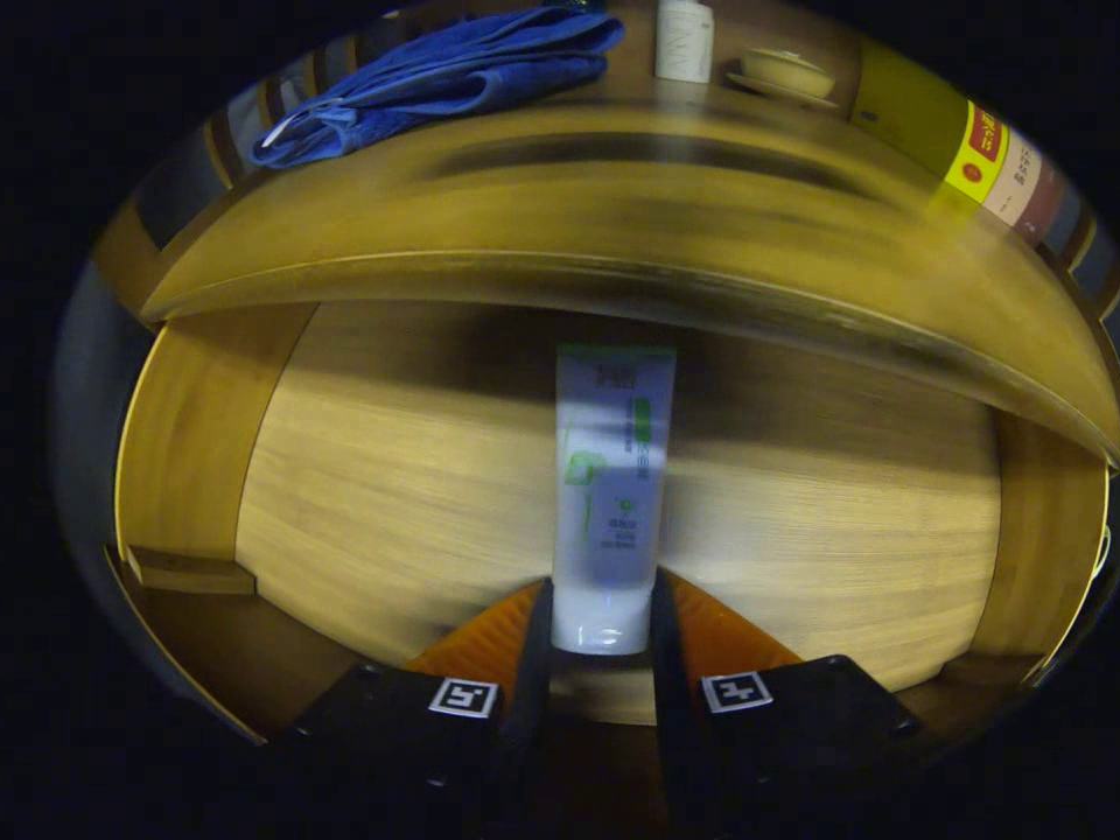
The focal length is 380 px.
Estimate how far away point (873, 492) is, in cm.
14.2
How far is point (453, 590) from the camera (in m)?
0.146
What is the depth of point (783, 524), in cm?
14.4
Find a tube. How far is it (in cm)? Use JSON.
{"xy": [610, 489], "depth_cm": 12.9}
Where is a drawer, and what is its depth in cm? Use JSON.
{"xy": [394, 466], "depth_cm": 15.9}
